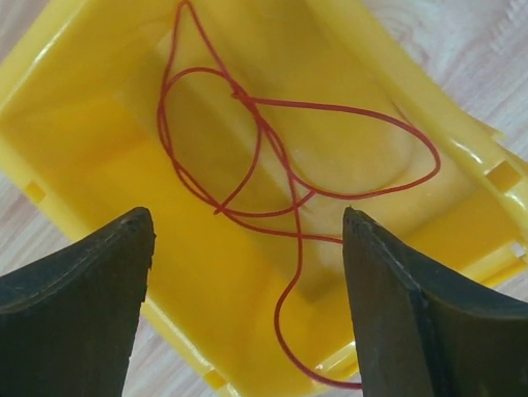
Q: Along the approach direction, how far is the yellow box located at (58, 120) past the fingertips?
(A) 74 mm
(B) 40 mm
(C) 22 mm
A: B
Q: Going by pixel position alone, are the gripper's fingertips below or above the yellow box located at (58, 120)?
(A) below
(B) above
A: A
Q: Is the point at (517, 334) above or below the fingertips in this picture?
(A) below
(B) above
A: A
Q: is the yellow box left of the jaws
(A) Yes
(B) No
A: A
